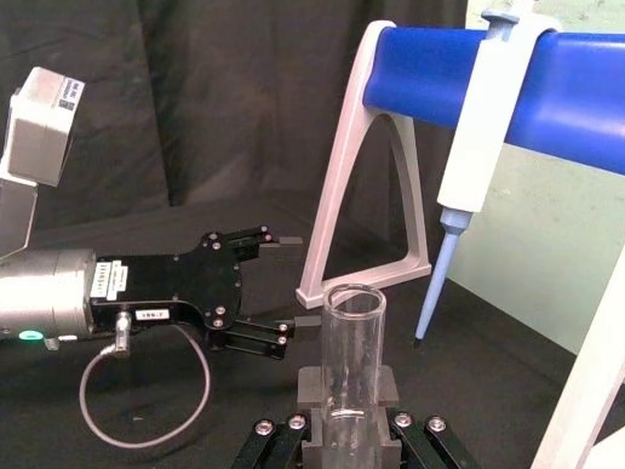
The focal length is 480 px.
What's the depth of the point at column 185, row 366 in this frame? around 41.9 cm
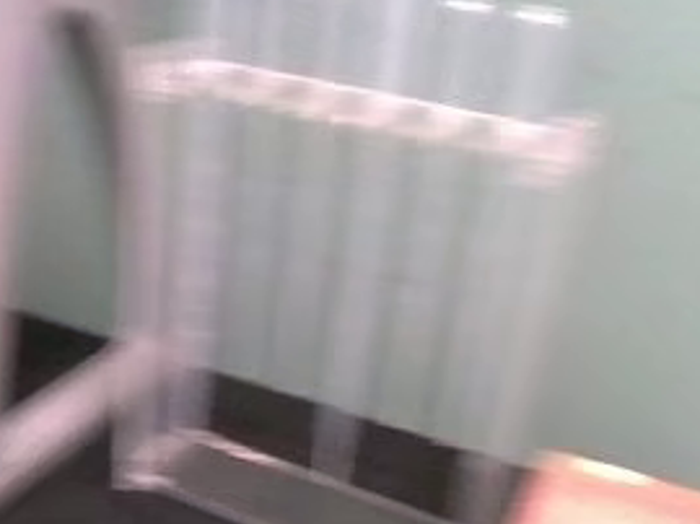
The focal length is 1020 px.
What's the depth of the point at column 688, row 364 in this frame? around 75.6 cm
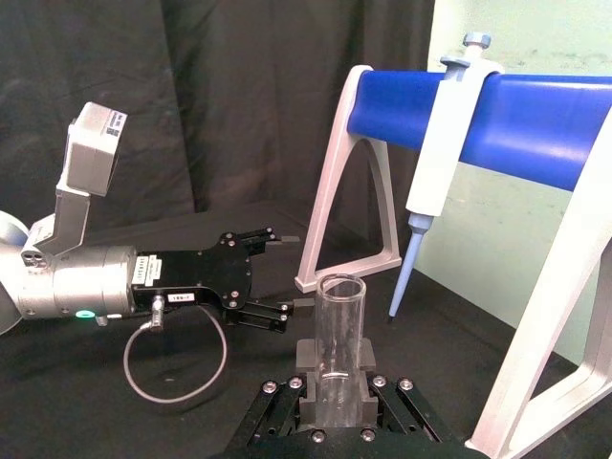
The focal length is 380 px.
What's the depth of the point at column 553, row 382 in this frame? around 36.6 cm
